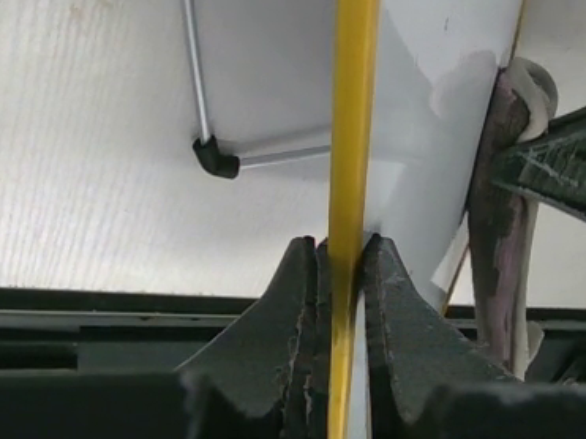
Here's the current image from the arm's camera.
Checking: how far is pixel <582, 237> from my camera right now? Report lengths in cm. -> 46.1 cm.
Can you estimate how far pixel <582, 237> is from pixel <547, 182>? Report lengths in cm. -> 22.6 cm.
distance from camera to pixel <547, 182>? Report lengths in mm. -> 261 mm.
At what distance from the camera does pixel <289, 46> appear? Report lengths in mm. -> 286 mm.
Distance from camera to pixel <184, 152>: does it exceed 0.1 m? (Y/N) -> Y.
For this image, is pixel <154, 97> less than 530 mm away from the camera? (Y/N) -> Y.
